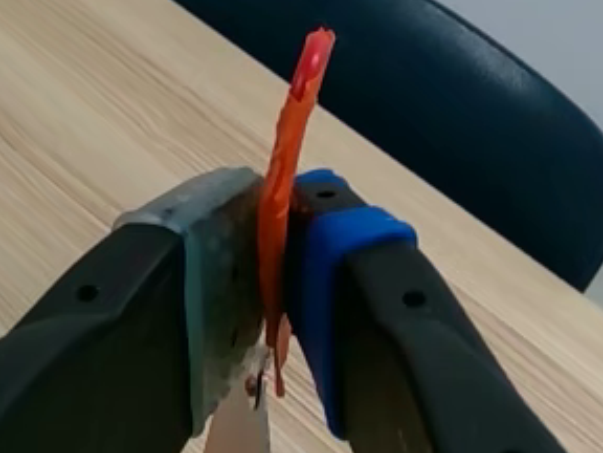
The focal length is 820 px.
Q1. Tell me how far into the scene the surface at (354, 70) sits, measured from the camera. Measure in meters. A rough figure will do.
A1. 0.66 m from the camera.

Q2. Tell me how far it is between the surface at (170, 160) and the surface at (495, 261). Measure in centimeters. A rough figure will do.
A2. Somewhere around 23 cm.

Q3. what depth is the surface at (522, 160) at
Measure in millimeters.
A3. That's 610 mm.

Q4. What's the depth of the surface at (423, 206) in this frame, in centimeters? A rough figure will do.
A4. It's roughly 59 cm from the lens.

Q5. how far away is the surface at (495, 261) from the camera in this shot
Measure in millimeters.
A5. About 570 mm from the camera.

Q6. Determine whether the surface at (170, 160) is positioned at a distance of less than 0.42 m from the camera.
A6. No

